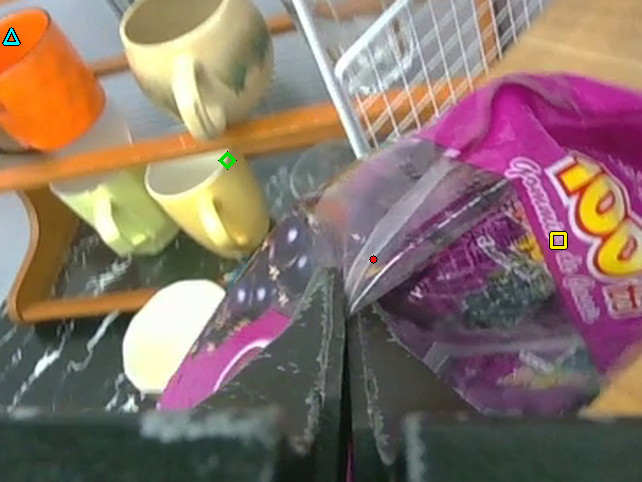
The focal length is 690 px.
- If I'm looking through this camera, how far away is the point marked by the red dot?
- Close to 0.13 meters.
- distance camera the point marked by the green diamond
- 0.55 meters or so.
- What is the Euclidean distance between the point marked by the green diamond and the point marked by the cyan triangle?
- Around 0.20 meters.
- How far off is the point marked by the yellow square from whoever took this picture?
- Approximately 0.14 meters.
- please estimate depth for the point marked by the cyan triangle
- Close to 0.56 meters.
